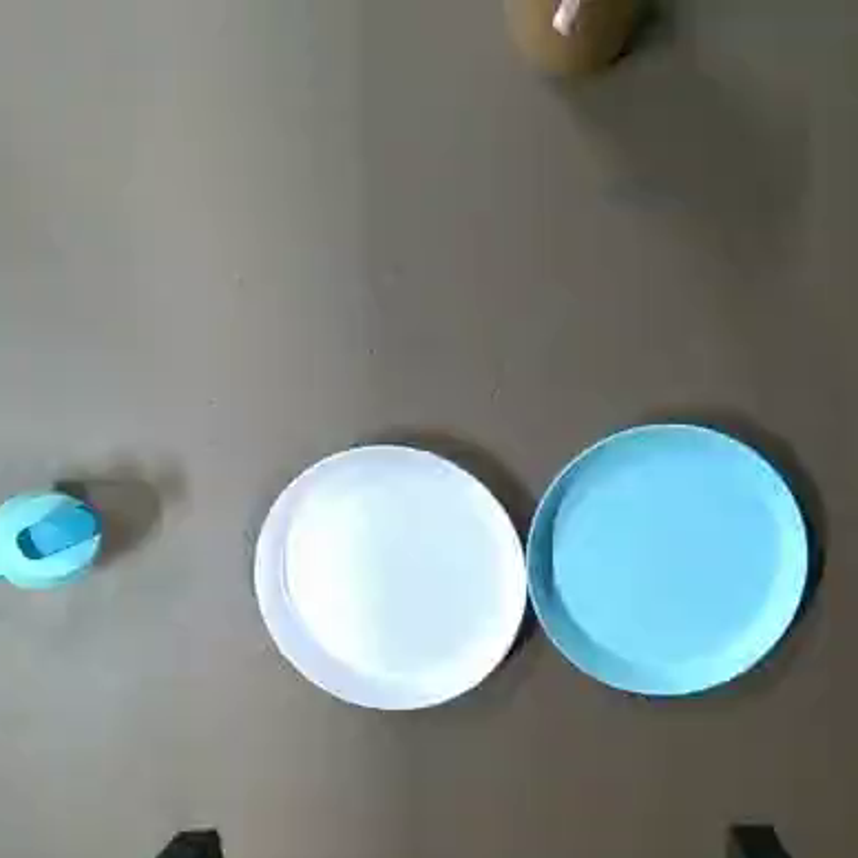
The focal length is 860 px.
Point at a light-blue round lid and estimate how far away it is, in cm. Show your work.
Pixel: (666, 547)
Opposite edges: (529, 560), (808, 560)
Size in the image = 808 - 529 = 279 px
True size ~ 18.4 cm
Distance = focal length * true size / size in the image = 860 * 18.4 / 279 = 56.7 cm
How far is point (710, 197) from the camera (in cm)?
52.8
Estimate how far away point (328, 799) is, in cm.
63.3
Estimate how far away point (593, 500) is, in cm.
57.0
